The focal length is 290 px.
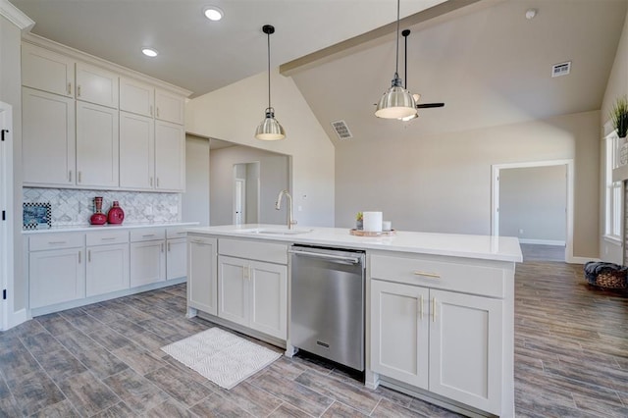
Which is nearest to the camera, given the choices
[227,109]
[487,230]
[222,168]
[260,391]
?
[260,391]

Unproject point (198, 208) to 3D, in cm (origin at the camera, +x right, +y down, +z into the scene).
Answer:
(-215, -1, 550)

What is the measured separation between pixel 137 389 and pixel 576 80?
7.29m

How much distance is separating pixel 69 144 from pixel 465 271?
411 cm

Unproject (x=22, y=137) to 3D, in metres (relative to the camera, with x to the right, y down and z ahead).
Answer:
(-2.93, -0.71, 2.95)

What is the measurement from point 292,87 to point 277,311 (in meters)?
5.78

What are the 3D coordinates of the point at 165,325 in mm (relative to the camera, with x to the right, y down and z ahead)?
(-1432, 1120, 2836)

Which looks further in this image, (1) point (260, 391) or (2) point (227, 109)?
(2) point (227, 109)

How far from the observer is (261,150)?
21.7 ft

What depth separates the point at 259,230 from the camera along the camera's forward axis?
293 centimetres

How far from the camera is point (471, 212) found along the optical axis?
6629mm

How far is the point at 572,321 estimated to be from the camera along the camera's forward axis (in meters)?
2.92

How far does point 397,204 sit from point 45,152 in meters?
6.70

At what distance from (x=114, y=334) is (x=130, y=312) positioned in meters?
0.57

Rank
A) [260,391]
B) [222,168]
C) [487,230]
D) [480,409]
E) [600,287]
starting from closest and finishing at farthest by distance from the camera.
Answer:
[480,409], [260,391], [600,287], [487,230], [222,168]

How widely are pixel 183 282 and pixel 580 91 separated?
7.44 m

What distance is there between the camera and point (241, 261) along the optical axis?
2.54m

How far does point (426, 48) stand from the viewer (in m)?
5.16

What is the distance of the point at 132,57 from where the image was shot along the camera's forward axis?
3.41 m

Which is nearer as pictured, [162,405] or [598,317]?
[162,405]

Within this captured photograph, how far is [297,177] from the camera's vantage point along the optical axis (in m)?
7.00

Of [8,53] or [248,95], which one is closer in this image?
[8,53]

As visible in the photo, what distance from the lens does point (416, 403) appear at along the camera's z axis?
5.64 ft
